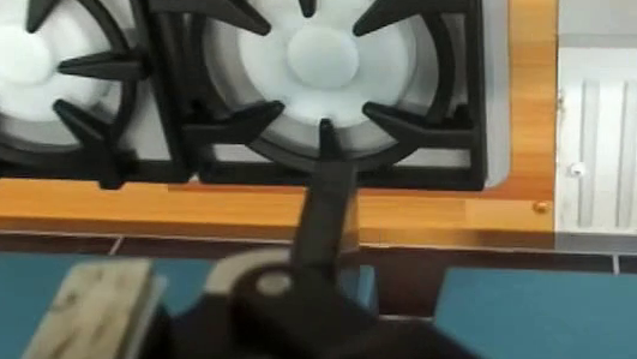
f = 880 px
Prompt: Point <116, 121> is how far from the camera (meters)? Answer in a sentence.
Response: Point <116, 121> is at a depth of 0.412 meters.

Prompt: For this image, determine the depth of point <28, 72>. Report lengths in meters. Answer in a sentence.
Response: Point <28, 72> lies at roughly 0.408 meters from the camera.

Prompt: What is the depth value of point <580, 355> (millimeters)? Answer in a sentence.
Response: From where the picture was taken, point <580, 355> is about 365 millimeters away.

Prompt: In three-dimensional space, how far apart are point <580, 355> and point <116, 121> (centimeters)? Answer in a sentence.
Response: Going straight from point <580, 355> to point <116, 121> covers 22.7 centimeters.

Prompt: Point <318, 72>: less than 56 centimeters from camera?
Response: Yes.

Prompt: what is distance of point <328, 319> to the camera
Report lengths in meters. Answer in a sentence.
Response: The camera sees point <328, 319> at a depth of 0.106 meters.

